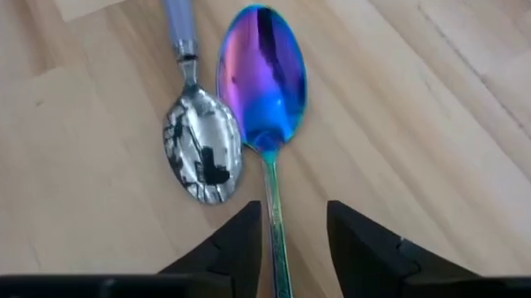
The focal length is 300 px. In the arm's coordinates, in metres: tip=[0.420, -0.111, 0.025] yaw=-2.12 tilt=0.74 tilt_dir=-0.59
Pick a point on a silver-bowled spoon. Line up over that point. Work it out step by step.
Silver-bowled spoon: pixel (202, 144)
Where the gripper would land: (291, 225)
Error right in the picture ≈ -0.040 m
Error up in the picture ≈ 0.032 m
Picture right, in the arm's axes = (cos(yaw), sin(yaw)) = (cos(-2.12), sin(-2.12)) = (-0.522, -0.853)
Picture up, in the arm's axes = (-sin(yaw), cos(yaw)) = (0.853, -0.522)
Move = error right × picture right + error up × picture up = -0.040 × (-0.522, -0.853) + 0.032 × (0.853, -0.522) = (0.048, 0.017) m
New position = tip + move = (0.420, -0.111) + (0.048, 0.017) = (0.468, -0.094) m
Distance to move = √(0.048² + 0.017²) = 0.051 m
Lined up to begin with (within 0.02 m)? 0.051 ≥ 0.02, so no
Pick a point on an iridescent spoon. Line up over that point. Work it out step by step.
Iridescent spoon: pixel (261, 75)
Where the gripper would land: (291, 225)
Error right in the picture ≈ -0.015 m
Error up in the picture ≈ 0.065 m
Picture right, in the arm's axes = (cos(yaw), sin(yaw)) = (cos(-2.12), sin(-2.12)) = (-0.522, -0.853)
Picture up, in the arm's axes = (-sin(yaw), cos(yaw)) = (0.853, -0.522)
Move = error right × picture right + error up × picture up = -0.015 × (-0.522, -0.853) + 0.065 × (0.853, -0.522) = (0.063, -0.021) m
New position = tip + move = (0.420, -0.111) + (0.063, -0.021) = (0.483, -0.132) m
Distance to move = √(0.063² + (-0.021)²) = 0.066 m
Lined up to begin with (within 0.02 m)? 0.066 ≥ 0.02, so no
